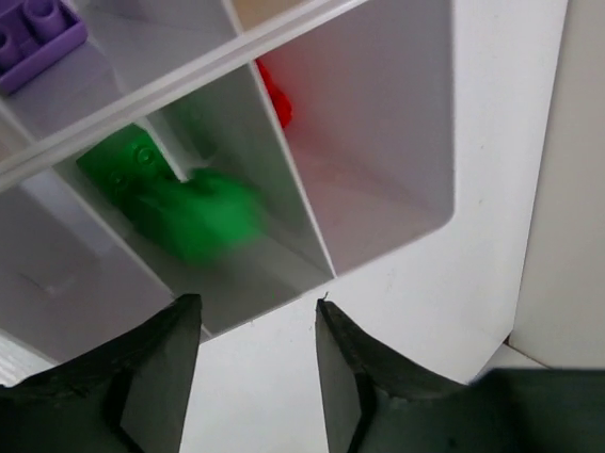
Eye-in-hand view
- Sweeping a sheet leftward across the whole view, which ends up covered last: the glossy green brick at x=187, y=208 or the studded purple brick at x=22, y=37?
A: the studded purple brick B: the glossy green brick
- A
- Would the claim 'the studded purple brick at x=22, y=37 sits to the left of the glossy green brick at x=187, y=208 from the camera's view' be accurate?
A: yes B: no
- A
